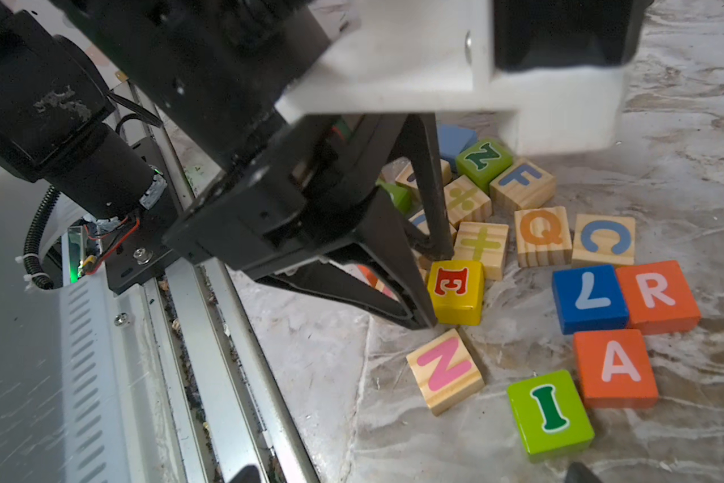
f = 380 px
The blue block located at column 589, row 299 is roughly 3.2 cm across.
